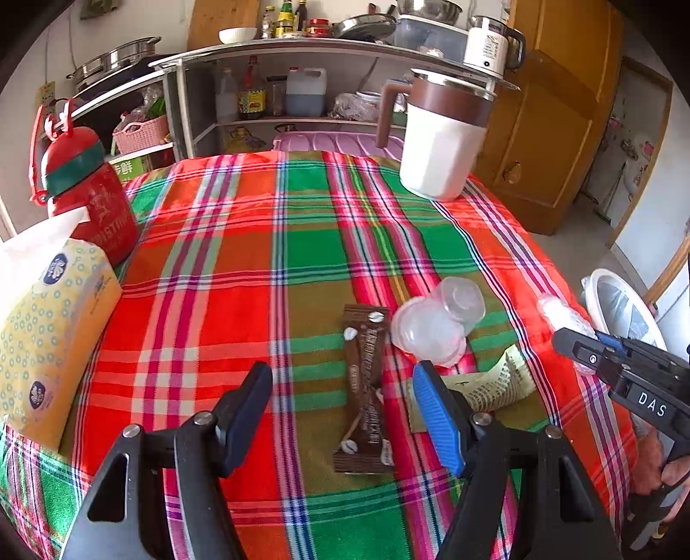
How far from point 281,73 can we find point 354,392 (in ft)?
3.833

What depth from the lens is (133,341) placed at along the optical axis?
5.01 inches

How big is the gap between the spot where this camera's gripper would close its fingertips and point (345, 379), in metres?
0.008

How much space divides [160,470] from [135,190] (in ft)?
1.044

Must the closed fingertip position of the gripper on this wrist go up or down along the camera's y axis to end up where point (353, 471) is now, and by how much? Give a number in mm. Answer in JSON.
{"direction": "down", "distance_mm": 43}

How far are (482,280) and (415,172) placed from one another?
136 mm

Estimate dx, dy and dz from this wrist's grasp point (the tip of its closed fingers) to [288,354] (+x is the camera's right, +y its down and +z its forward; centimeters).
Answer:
(-2.8, -0.4, 0.7)

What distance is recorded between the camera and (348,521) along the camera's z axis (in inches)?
3.38

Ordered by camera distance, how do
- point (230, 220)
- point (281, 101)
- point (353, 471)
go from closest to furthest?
point (353, 471), point (230, 220), point (281, 101)

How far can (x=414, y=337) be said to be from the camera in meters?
0.139

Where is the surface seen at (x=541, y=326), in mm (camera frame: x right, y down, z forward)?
(155, 23, 161)

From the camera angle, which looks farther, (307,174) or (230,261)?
(307,174)

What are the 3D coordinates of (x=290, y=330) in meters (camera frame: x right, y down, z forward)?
(-0.029, 0.019, 0.147)

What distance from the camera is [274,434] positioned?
110 mm

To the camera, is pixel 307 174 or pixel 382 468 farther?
pixel 307 174

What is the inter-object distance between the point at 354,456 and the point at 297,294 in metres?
0.100

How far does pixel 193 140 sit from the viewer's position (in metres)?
0.677

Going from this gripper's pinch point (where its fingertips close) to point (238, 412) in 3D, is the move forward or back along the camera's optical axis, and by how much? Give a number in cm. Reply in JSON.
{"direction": "back", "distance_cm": 5.3}

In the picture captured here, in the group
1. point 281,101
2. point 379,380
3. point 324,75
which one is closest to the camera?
point 379,380

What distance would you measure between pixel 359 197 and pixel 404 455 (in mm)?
222

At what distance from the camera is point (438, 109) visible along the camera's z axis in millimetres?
186

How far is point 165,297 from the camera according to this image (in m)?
0.150

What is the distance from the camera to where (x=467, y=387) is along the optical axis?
0.123 metres

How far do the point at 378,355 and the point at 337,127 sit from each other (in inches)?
43.64

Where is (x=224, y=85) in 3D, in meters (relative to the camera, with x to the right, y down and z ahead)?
(-0.452, -0.814, 0.704)

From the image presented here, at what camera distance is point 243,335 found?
5.56 inches

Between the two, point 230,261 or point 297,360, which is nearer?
point 297,360
